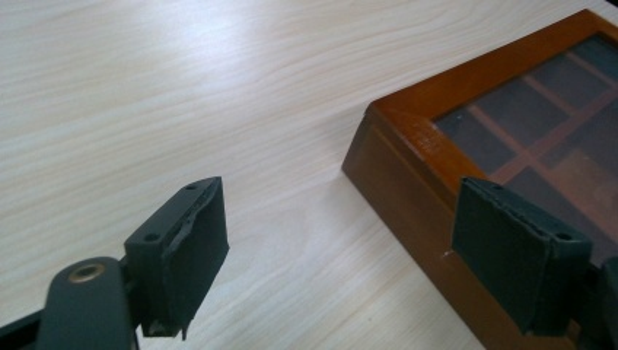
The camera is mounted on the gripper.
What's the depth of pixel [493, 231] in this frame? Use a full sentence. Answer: From the viewpoint of this photo, pixel [493, 231] is 7.9 cm away.
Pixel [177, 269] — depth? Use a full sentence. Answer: Pixel [177, 269] appears at a camera distance of 6.5 cm.
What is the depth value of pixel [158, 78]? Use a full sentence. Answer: Pixel [158, 78] is at a depth of 23.1 cm.
